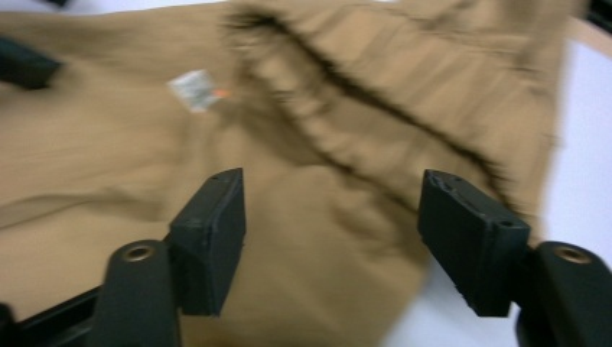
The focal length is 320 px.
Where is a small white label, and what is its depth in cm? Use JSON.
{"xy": [194, 90], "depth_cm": 17.8}
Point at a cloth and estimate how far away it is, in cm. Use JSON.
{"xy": [108, 166], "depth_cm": 14.7}
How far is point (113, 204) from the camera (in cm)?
13.4
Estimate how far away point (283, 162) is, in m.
0.16
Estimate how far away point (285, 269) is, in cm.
12.6
